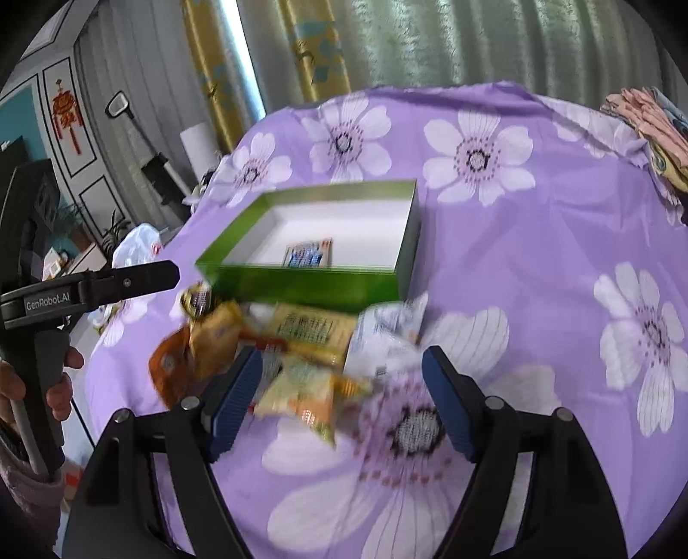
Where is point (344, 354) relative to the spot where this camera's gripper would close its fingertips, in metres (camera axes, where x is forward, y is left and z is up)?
(0.106, 0.002, -0.030)

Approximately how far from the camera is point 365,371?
214 millimetres

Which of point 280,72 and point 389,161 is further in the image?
point 280,72

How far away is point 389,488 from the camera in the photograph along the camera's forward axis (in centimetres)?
14.7

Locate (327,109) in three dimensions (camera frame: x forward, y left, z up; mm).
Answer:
(520, 41, 396)

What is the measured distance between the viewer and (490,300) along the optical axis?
252mm

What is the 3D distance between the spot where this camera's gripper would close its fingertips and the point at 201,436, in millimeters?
82

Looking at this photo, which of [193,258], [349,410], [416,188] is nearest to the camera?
[349,410]

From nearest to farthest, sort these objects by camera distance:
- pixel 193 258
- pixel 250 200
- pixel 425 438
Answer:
1. pixel 425 438
2. pixel 193 258
3. pixel 250 200

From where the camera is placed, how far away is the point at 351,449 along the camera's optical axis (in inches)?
7.00

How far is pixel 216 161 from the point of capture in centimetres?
106.1

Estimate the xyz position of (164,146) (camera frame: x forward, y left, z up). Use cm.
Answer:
(121.5, 114.8, 84.9)

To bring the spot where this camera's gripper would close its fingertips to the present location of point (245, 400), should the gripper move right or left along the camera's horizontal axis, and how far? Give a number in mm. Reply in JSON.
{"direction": "left", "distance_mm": 40}

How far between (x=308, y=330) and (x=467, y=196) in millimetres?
362

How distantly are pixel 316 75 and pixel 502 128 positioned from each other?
0.749 meters

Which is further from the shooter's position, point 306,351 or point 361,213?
point 361,213

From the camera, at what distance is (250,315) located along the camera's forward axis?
0.321 meters

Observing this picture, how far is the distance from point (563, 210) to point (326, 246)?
0.408 meters

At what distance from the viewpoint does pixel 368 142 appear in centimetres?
52.6

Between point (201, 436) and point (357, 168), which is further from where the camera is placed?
point (357, 168)

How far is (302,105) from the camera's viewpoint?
0.604 m

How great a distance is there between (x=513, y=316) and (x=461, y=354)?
7.3 cm

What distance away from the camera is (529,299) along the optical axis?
0.237 meters

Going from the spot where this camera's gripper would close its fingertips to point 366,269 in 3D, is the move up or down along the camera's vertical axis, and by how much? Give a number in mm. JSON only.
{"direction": "up", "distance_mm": 46}

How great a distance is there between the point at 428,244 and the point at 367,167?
0.303m

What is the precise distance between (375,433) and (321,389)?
0.192 feet

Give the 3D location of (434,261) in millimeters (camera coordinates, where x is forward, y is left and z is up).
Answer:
(319, -111, 25)
